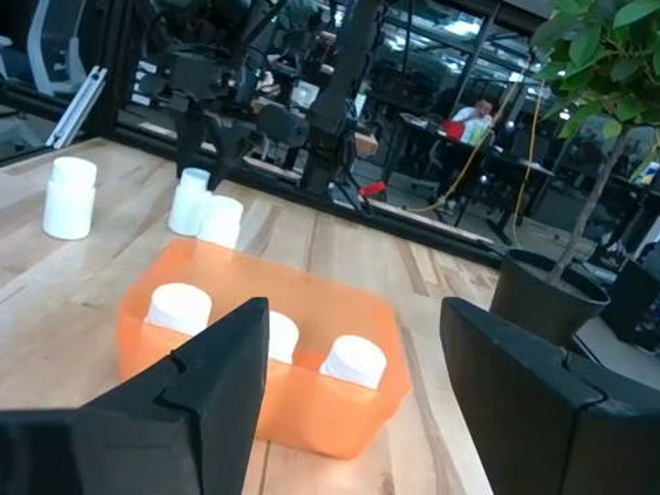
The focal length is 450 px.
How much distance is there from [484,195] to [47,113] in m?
4.244

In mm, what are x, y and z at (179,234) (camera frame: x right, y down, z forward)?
(-172, -15, 509)

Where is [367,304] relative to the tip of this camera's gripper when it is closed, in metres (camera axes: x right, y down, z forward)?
(0.023, 0.030, 0.272)

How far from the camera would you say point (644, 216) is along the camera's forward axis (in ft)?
12.781

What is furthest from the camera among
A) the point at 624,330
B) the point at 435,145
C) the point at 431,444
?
the point at 435,145

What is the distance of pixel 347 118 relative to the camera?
689mm

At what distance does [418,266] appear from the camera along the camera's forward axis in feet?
2.230

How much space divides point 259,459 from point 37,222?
1.060 feet

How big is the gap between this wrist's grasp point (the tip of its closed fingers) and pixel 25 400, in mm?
248

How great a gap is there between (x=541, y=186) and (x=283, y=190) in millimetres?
4273

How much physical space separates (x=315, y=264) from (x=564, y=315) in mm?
287

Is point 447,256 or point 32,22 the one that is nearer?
point 447,256

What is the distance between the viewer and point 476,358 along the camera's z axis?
0.281 ft

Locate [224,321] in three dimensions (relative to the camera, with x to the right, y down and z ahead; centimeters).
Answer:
(-2.2, 1.5, 9.2)

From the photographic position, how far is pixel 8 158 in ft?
1.746

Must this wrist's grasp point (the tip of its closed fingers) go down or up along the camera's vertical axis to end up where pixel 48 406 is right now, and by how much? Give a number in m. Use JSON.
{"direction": "down", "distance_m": 0.075}

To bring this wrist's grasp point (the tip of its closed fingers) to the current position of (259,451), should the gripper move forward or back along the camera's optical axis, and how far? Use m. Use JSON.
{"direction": "forward", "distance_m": 0.175}

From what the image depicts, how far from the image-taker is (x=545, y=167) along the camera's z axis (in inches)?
171.04

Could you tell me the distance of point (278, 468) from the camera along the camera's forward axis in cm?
27.7

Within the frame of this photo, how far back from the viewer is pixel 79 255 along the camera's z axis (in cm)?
40.5

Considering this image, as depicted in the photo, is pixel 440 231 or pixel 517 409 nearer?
pixel 517 409

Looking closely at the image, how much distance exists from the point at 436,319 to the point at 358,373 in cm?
28.2

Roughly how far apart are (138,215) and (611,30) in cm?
51.7

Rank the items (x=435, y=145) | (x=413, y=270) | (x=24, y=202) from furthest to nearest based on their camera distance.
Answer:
(x=435, y=145)
(x=413, y=270)
(x=24, y=202)

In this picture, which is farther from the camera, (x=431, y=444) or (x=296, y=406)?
(x=431, y=444)

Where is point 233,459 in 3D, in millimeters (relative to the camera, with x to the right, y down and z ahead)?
(-17, 38, 79)

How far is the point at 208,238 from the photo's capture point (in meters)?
0.448
